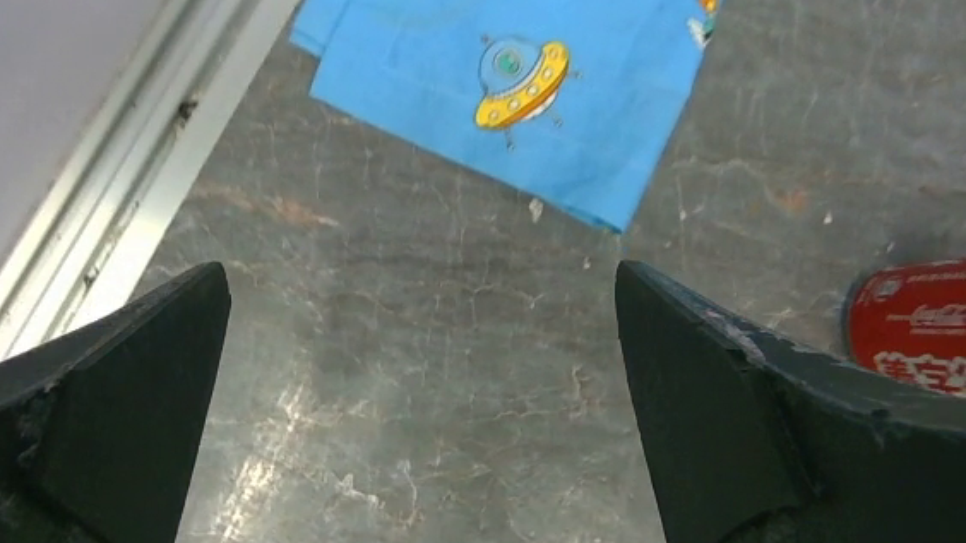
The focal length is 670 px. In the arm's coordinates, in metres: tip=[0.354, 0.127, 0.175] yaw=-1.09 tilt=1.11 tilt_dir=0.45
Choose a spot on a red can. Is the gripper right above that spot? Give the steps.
Red can: at (906, 310)
Spot straight below the gripper: (402, 312)
Offset right in the picture ≈ 0.209 m
Offset up in the picture ≈ -0.003 m
Picture right, in the arm's axes = (cos(yaw), sin(yaw)) = (cos(-1.09), sin(-1.09)) = (0.462, -0.887)
Picture up, in the arm's axes = (-sin(yaw), cos(yaw)) = (0.887, 0.462)
Move = offset right · picture right + offset up · picture up = 0.209 · (0.462, -0.887) + (-0.003) · (0.887, 0.462) = (0.094, -0.187) m
Target = tip + move = (0.354, 0.127) + (0.094, -0.187) = (0.448, -0.060) m
Length of the move = √(0.094² + (-0.187)²) = 0.209 m
Lined up (within 0.02 m)? 0.209 ≥ 0.02, so no
